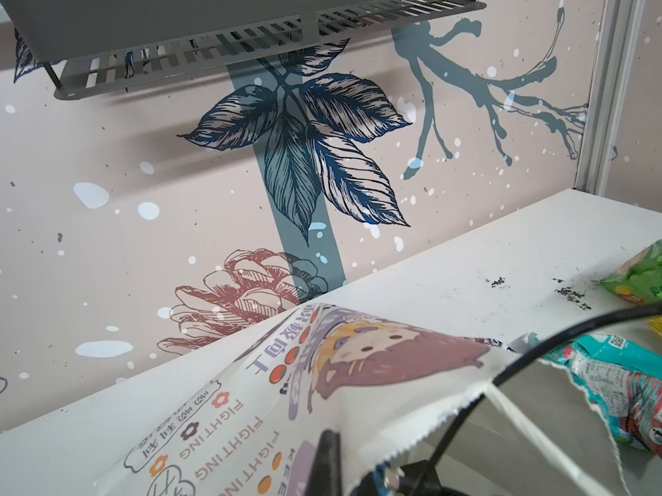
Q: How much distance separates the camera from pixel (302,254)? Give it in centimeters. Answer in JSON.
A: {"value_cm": 53.3}
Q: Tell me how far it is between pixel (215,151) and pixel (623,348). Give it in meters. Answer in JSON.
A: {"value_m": 0.494}
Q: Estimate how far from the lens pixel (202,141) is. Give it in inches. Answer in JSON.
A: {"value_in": 16.8}
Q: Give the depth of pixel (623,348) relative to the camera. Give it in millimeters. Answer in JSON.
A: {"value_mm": 300}
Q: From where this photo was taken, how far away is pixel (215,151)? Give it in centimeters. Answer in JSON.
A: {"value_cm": 43.7}
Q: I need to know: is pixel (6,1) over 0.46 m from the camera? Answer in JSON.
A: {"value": false}
